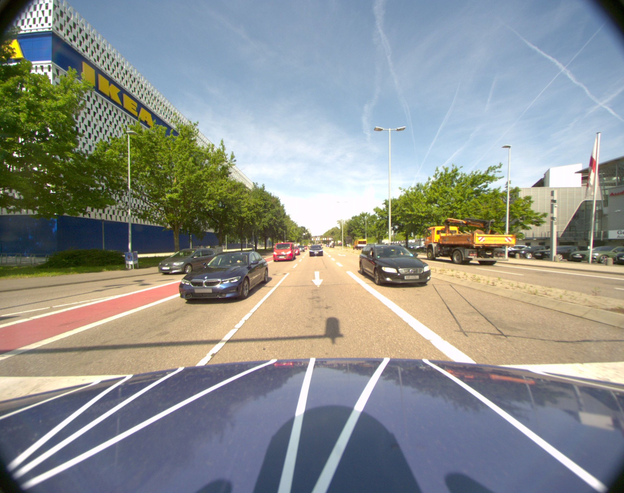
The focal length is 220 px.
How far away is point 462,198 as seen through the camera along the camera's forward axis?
2721 cm

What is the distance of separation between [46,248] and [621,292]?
42.8 m

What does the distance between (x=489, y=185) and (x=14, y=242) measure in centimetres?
5566

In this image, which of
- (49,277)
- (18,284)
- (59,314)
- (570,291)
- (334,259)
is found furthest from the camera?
(334,259)

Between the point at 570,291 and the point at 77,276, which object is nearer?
the point at 570,291

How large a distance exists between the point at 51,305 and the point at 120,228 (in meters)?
31.5

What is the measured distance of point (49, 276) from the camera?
12661 mm

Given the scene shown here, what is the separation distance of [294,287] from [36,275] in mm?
15687

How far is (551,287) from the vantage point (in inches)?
308

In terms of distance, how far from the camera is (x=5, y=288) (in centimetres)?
982

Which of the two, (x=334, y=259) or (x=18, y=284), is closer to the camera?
(x=18, y=284)

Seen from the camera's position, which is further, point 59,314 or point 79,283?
point 79,283

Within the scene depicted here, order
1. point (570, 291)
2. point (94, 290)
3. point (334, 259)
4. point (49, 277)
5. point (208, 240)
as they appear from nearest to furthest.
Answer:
point (570, 291)
point (94, 290)
point (49, 277)
point (334, 259)
point (208, 240)

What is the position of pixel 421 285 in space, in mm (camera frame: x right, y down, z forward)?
(4139, 1407, 8404)

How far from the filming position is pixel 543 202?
39966 millimetres

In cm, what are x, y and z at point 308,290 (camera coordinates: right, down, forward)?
(-19, 155, 828)

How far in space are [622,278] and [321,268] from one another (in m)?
15.0

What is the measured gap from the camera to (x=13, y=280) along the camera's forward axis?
11.4m

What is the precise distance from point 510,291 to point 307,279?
752 cm

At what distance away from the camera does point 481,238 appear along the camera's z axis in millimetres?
13498

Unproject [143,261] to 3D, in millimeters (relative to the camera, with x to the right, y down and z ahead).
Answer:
(-17660, 1281, 22738)

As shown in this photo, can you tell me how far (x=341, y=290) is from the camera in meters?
8.02

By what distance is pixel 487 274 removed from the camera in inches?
444
